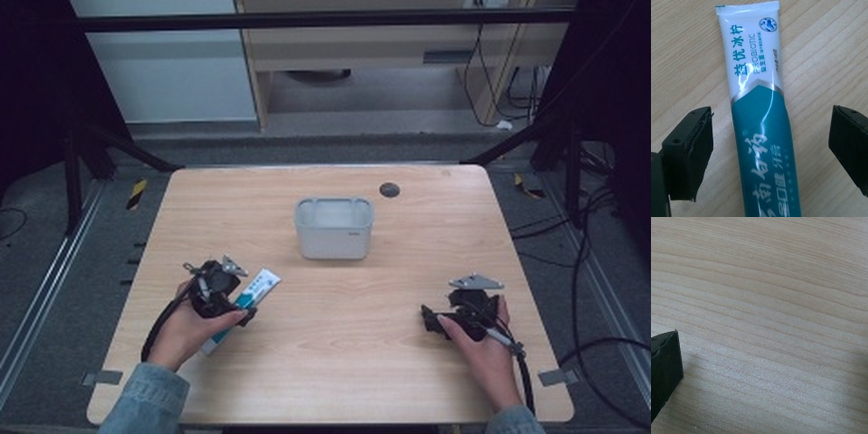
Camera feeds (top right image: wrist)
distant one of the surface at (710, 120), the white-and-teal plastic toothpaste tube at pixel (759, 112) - The white-and-teal plastic toothpaste tube at pixel (759, 112).
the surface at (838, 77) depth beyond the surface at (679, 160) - 0.073 m.
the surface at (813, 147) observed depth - 0.131 m.
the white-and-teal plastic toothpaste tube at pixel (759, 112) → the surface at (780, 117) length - 0.013 m.
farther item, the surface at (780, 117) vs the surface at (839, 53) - The surface at (839, 53).
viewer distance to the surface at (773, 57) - 0.127 m.
